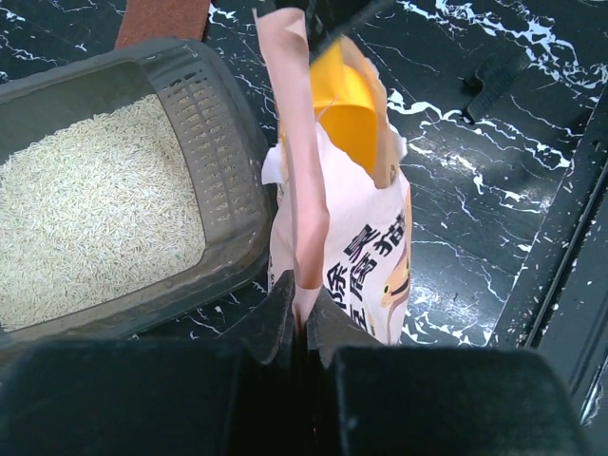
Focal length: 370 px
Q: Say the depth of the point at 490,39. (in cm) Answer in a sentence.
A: The point at 490,39 sits about 42.8 centimeters away.
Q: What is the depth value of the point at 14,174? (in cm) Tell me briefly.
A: Around 41.1 centimeters.
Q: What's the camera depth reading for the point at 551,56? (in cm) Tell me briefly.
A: About 42.1 centimeters from the camera.
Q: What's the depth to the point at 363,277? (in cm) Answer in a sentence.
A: It's 19.3 centimeters away.
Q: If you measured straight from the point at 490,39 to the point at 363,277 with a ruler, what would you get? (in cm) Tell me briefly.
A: Roughly 38.9 centimeters.
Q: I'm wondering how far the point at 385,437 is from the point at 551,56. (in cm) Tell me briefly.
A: 52.7 centimeters
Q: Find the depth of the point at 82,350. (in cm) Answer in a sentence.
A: It's about 3.3 centimeters away.
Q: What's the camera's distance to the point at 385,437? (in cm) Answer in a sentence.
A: The camera is 2.9 centimeters from the point at 385,437.
